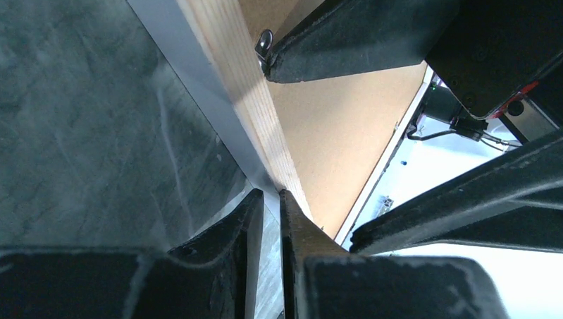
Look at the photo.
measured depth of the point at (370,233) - 7.6 centimetres.
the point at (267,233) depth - 21.1 centimetres.
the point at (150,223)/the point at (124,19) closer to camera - The point at (124,19).
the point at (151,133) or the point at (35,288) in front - The point at (35,288).
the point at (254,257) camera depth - 10.8 centimetres.
